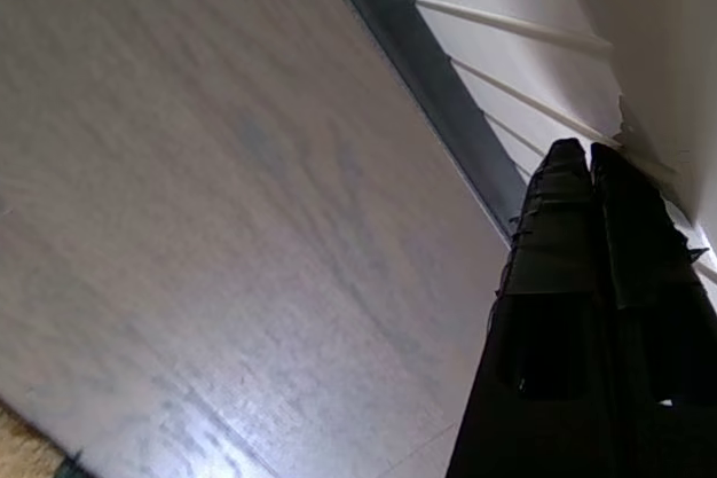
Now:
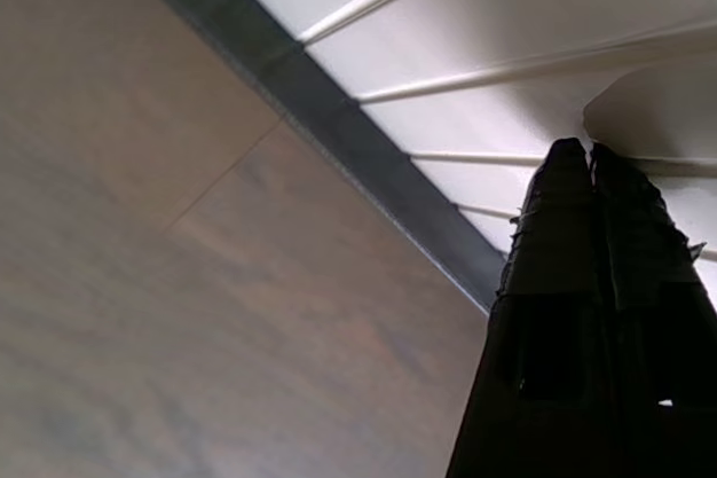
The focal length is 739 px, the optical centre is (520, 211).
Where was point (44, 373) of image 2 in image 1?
[252, 89]
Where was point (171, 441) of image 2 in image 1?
[337, 179]
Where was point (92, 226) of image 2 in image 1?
out of view
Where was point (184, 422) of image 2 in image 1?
[351, 166]
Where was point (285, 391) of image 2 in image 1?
[437, 165]
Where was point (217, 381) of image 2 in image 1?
[384, 138]
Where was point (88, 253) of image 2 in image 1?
out of view
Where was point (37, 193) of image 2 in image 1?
out of view
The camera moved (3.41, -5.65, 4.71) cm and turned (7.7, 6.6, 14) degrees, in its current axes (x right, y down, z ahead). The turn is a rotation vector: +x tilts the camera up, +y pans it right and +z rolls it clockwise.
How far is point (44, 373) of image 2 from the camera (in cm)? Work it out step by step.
Match in image 1: (252, 89)
Lens distortion: small
With the camera's turn undone = (252, 89) rotated by (-7.7, -6.6, -14) degrees = (143, 267)
Disparity in y = 267 - 373 = -106 px
Pixels from centre = 267 - 211 = 56 px
Depth = (focal length · move down - pixels from centre · move ahead) / disparity = (739 · (-5.65) - 56 · 4.71) / (-106) = (-4175.35 - 263.76) / (-106) = -4439.11 / (-106) = 41.9 cm
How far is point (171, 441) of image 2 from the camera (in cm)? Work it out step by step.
Match in image 1: (337, 179)
Lens distortion: small
With the camera's turn undone = (337, 179) rotated by (-7.7, -6.6, -14) degrees = (252, 336)
Disparity in y = 336 - 441 = -105 px
Pixels from centre = 336 - 211 = 125 px
Depth = (focal length · move down - pixels from centre · move ahead) / disparity = (739 · (-5.65) - 125 · 4.71) / (-105) = (-4175.35 - 588.75) / (-105) = -4764.1 / (-105) = 45.4 cm
